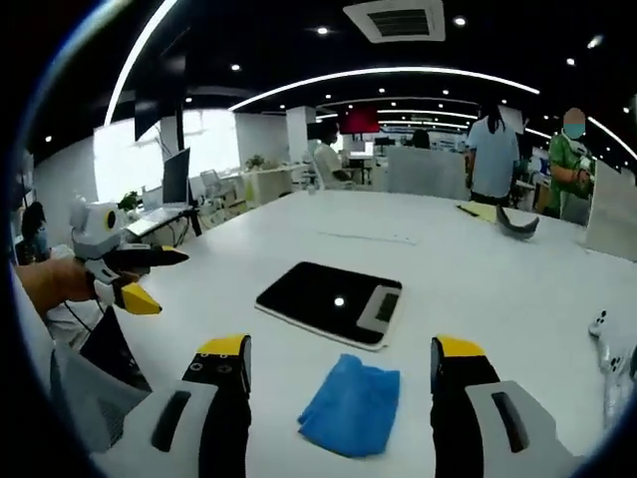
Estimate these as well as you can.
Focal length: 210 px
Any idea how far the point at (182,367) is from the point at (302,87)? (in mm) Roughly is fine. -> about 5672 mm
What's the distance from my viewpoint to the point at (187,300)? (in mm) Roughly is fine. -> about 371 mm
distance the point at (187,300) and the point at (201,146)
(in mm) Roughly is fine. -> about 5012 mm
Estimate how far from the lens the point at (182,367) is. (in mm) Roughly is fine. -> about 220 mm
